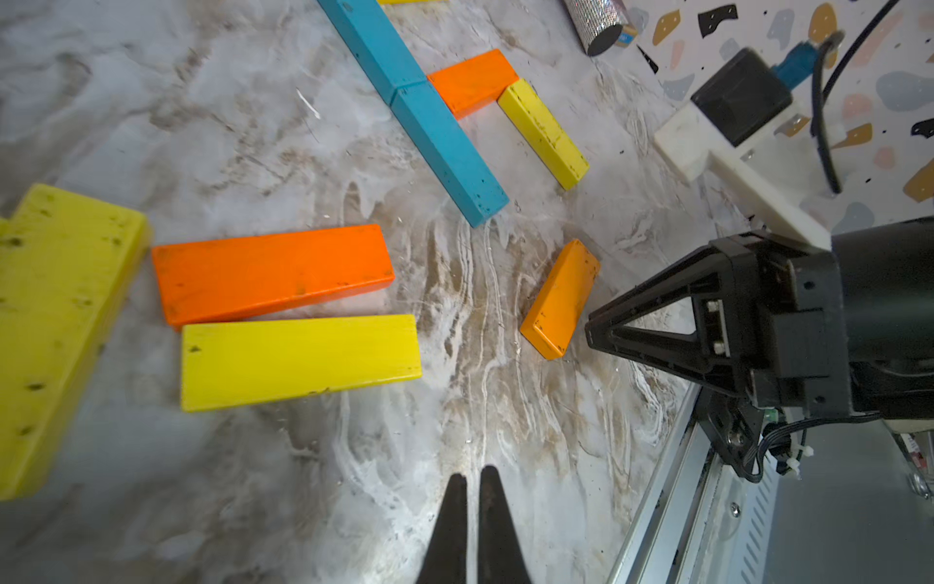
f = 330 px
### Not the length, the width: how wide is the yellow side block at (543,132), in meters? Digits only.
0.030

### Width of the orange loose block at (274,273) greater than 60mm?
No

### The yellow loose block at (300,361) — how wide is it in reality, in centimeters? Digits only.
2.8

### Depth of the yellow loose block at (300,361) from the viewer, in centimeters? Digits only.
13.0

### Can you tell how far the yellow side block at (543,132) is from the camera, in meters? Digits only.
0.257

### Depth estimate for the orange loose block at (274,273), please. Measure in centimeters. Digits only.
13.5

